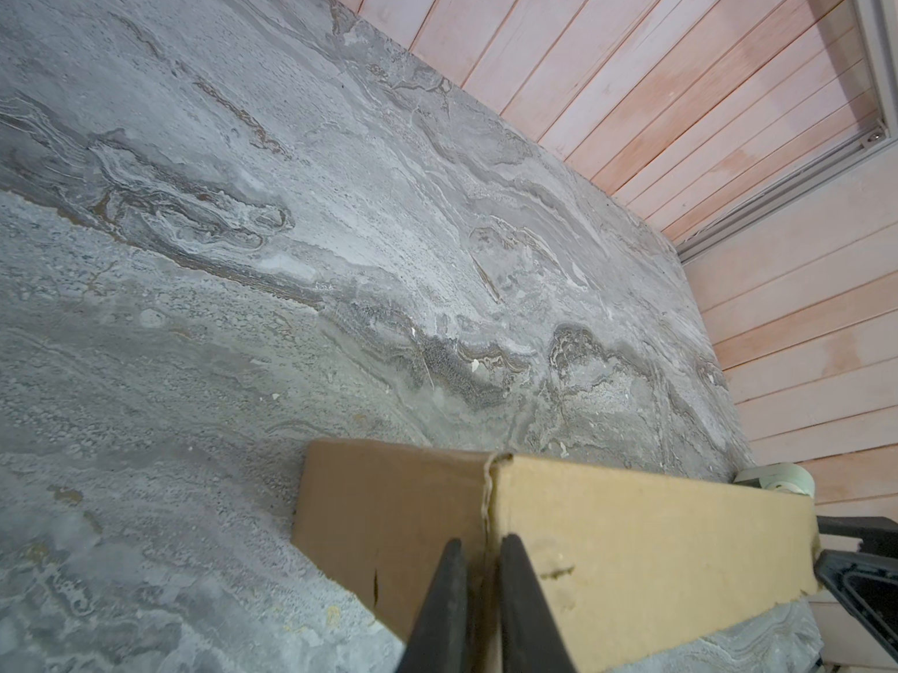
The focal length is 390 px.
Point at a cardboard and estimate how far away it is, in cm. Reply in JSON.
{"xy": [662, 558], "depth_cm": 14.3}
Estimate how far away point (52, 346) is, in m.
0.176
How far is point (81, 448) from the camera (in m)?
0.169
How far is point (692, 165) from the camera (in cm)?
70.0
